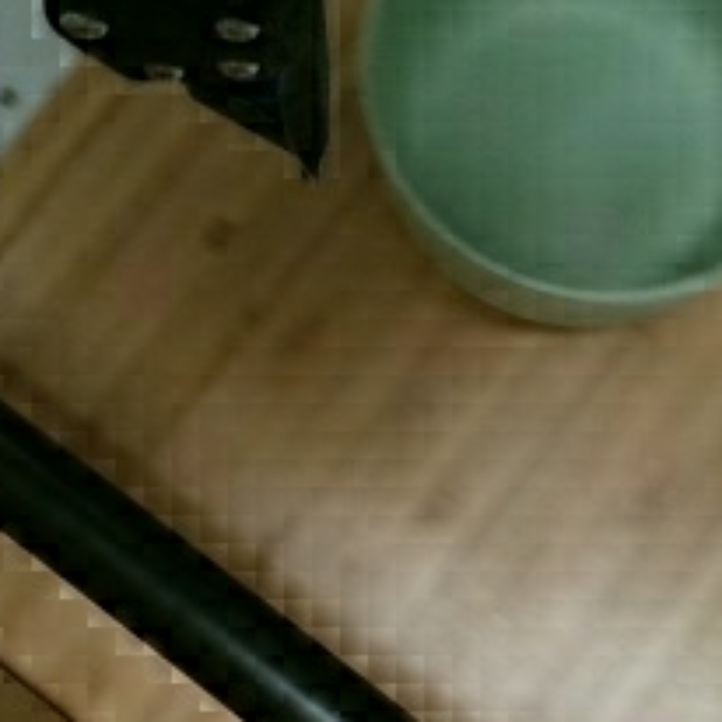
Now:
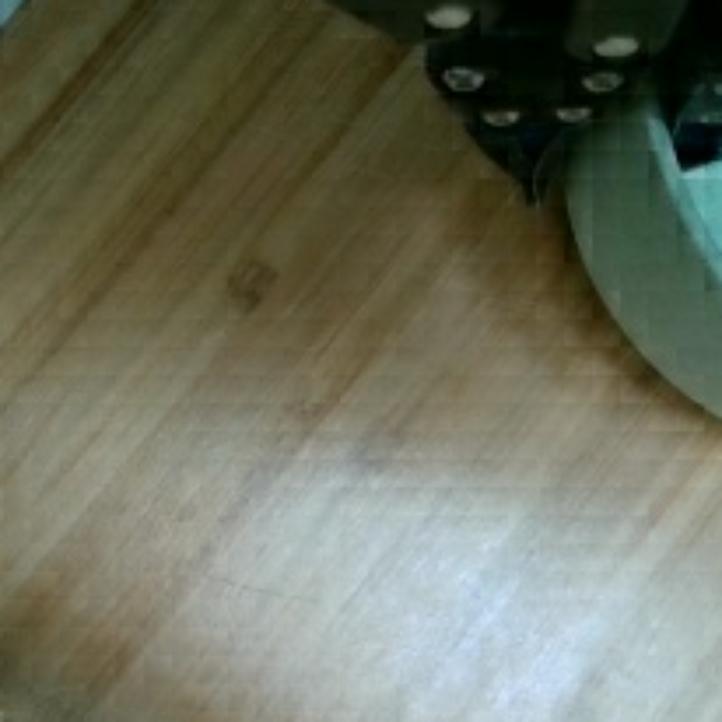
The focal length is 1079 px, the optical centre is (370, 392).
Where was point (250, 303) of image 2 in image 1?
[214, 248]
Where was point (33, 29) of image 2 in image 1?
[85, 80]
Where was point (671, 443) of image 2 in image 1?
[484, 341]
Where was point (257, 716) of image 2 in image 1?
[209, 507]
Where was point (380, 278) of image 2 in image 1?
[297, 234]
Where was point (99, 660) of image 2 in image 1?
[112, 469]
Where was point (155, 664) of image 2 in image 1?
[146, 472]
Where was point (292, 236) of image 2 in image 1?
[242, 207]
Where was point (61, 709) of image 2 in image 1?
hidden
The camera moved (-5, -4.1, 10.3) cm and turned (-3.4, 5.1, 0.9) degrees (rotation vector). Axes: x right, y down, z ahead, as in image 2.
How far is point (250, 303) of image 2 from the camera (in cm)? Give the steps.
Match in image 1: (214, 248)
Lens distortion: small
Corrected for the turn = (214, 248) rotated by (3.4, -5.1, -0.9) degrees = (109, 182)
Shift in x = 109 - 250 = -141 px
Pixels from centre = 109 - 370 = -261 px
Depth = (focal length × move right - pixels from centre × move ahead) / shift = (1079 × (-5) - (-261) × 10.3) / (-141) = (-5395 - (-2688.3)) / (-141) = -2706.7 / (-141) = 19.2 cm
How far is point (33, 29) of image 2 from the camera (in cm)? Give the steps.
Match in image 1: (85, 80)
Lens distortion: small
Corrected for the turn = (85, 80) rotated by (3.4, -5.1, -0.9) degrees = (-33, 5)
Shift in x = -33 - 33 = -66 px
Pixels from centre = -33 - 370 = -403 px
Depth = (focal length × move right - pixels from centre × move ahead) / shift = (1079 × (-5) - (-403) × 10.3) / (-66) = (-5395 - (-4150.9)) / (-66) = -1244.1 / (-66) = 18.8 cm
